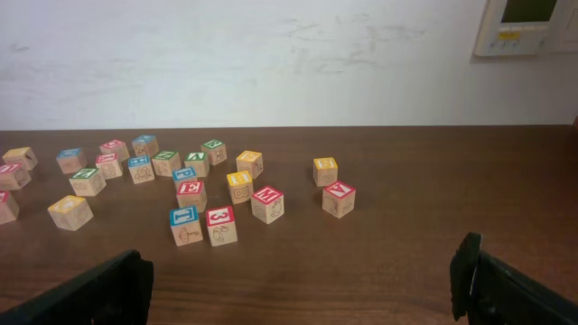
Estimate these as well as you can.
Would the pale block located at (338, 192) go between two walls 80 millimetres apart? (Y/N)
Answer: Y
How far is the yellow block located at (239, 179) to the pale block located at (338, 192)?
Answer: 133 millimetres
